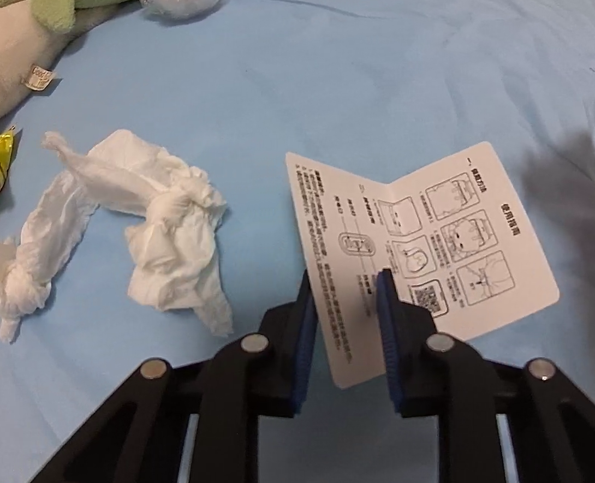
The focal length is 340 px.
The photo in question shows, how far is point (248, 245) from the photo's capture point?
15.8cm

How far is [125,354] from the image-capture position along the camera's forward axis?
0.144 meters

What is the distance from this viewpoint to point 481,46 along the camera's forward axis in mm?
193

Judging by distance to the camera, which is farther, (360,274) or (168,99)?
(168,99)

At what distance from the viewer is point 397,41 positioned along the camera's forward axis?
0.197 metres

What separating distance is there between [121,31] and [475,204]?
11.97 inches

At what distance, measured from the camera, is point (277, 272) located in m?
0.153

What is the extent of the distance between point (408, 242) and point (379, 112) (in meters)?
0.080

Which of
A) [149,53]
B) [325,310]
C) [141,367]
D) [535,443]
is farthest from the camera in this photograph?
[149,53]

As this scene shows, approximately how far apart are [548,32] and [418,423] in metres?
0.334

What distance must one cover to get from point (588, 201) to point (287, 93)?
0.203m

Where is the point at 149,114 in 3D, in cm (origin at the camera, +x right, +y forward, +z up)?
(-9.7, 18.8, 7.6)

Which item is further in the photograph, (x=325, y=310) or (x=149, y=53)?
(x=149, y=53)

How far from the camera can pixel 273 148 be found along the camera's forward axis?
174 mm

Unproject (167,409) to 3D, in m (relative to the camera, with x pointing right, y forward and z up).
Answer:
(-0.031, 0.067, -0.040)

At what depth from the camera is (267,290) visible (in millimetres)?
151

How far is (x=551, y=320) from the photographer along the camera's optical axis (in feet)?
0.438

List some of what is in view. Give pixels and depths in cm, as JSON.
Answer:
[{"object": "printed instruction leaflet", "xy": [423, 247], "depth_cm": 14.8}, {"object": "bed", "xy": [401, 23], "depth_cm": 20.3}]
